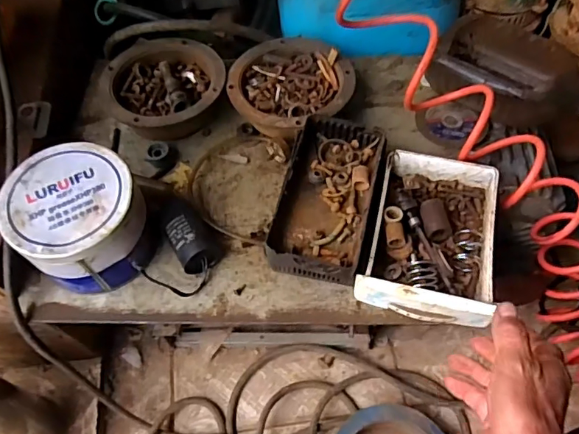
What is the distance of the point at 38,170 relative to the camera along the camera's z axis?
0.480m

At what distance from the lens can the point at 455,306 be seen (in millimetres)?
449

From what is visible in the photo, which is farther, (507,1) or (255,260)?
(507,1)

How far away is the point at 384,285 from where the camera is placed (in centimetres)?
46.3

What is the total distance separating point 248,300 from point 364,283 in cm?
11.9

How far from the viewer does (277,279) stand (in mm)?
515

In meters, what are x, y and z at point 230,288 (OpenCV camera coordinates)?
(-0.061, 0.074, 0.513)

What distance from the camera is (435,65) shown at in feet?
2.034

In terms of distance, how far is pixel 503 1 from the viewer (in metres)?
0.700

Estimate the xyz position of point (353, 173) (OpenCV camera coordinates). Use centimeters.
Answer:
(6.8, -4.5, 52.3)

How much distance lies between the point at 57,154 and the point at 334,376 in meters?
0.440

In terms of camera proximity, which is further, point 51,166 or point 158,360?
point 158,360

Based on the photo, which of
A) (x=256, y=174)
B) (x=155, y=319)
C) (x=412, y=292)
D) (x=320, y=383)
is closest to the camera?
(x=412, y=292)

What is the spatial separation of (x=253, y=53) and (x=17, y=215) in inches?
13.35

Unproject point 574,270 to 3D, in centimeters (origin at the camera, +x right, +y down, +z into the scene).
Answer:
(33.8, 6.3, 59.3)

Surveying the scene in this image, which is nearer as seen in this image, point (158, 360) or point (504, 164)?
point (504, 164)

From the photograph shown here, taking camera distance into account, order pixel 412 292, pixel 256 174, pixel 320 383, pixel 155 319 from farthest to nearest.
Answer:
pixel 320 383, pixel 256 174, pixel 155 319, pixel 412 292

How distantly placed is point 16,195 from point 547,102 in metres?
0.558

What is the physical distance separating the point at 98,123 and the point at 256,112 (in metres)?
0.214

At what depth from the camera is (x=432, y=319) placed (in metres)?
0.474

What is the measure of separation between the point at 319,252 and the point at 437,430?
0.952 ft

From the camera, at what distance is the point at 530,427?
333 mm

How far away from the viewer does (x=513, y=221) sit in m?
0.626
